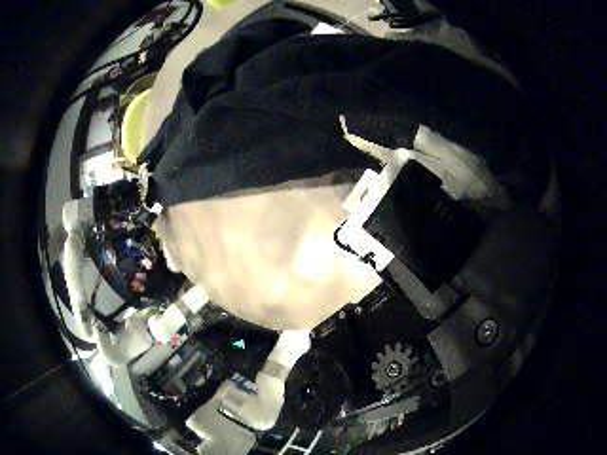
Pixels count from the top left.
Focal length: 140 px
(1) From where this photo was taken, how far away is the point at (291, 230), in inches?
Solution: approx. 7.1 inches
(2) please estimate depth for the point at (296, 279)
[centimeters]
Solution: approx. 21.0 centimeters
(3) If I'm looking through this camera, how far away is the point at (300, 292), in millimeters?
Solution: approx. 218 millimeters
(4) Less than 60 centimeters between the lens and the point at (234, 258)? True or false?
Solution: true
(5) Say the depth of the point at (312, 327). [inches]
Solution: approx. 9.6 inches
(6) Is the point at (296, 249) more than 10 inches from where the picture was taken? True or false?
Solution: false
